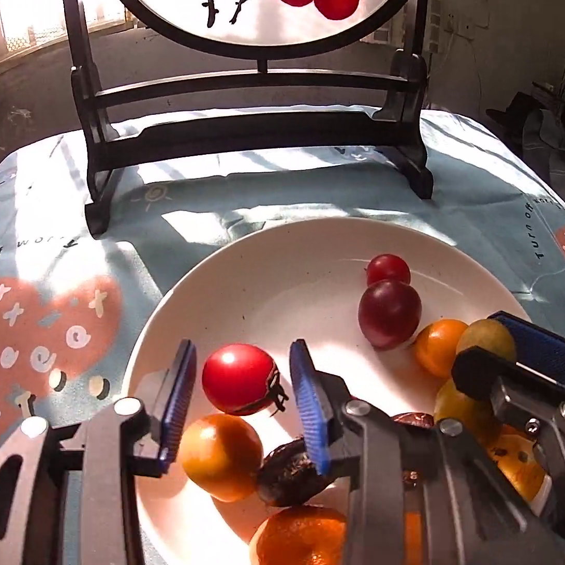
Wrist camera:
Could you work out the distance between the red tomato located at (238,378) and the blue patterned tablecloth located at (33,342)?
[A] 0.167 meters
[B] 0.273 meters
A

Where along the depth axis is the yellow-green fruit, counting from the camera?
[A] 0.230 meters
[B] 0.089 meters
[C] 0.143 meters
B

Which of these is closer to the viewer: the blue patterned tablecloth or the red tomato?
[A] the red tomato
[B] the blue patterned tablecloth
A

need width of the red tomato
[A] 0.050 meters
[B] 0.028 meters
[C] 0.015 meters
B

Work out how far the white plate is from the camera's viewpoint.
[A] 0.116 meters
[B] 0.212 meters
B

